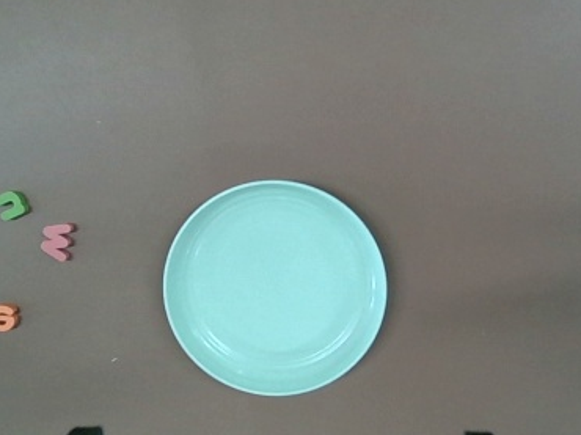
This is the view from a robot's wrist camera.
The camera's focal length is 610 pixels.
Input: From this vantage point, how far off is the surface at (526, 99)?
A) 520 millimetres
B) 1083 millimetres
Output: A) 520 millimetres
Input: the camera and the surface at (382, 68) less than 900 millimetres apart?
A) Yes
B) No
Output: A) Yes
Input: What distance separates the surface at (412, 211) from the camera?
A) 1188 millimetres
B) 2597 millimetres
C) 5673 millimetres
D) 544 millimetres
Output: D) 544 millimetres
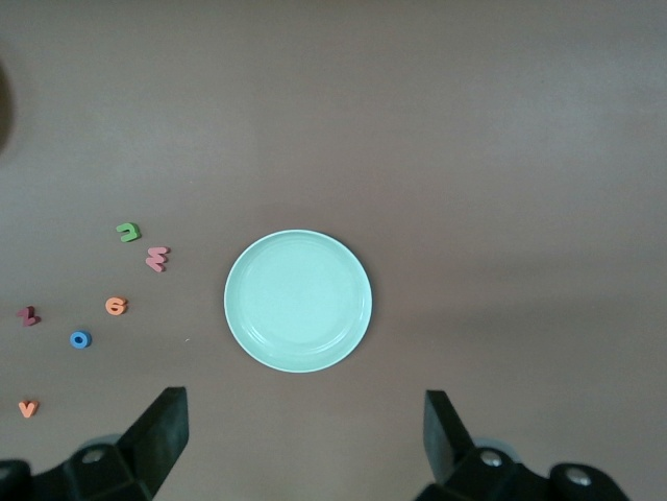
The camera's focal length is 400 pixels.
Input: From this vantage point, how far off is the surface at (105, 170)?
A) 142 millimetres
B) 539 millimetres
C) 276 millimetres
D) 1051 millimetres
Output: B) 539 millimetres
Input: the camera and the surface at (364, 120) less than 780 millimetres apart?
A) No
B) Yes
Output: B) Yes
Input: What distance separates the surface at (646, 92) from the camera?
A) 727 millimetres
B) 515 millimetres
Output: B) 515 millimetres
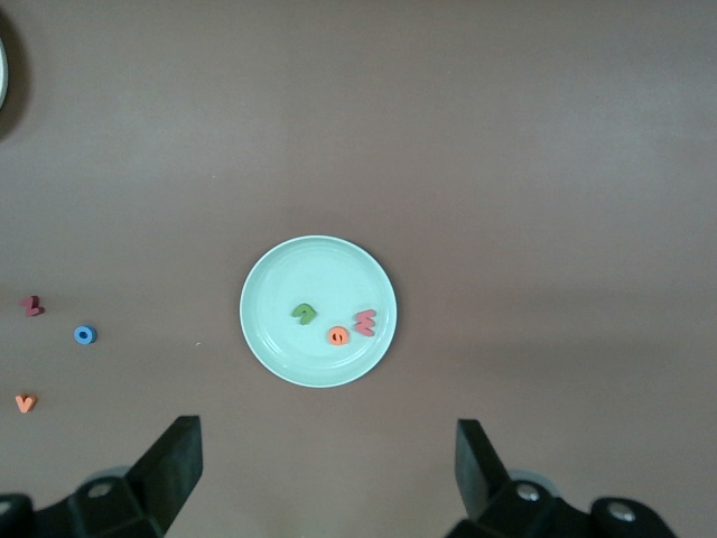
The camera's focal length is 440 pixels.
Input: From this vantage point, how far off is the surface at (603, 31)?
A) 2143 millimetres
B) 1039 millimetres
C) 503 millimetres
Output: C) 503 millimetres
Input: the camera and the surface at (384, 294) less than 400 millimetres apart?
A) No
B) Yes
Output: A) No
Input: What distance separates the surface at (692, 211) from the camera?
A) 535 millimetres
B) 282 millimetres
Output: A) 535 millimetres
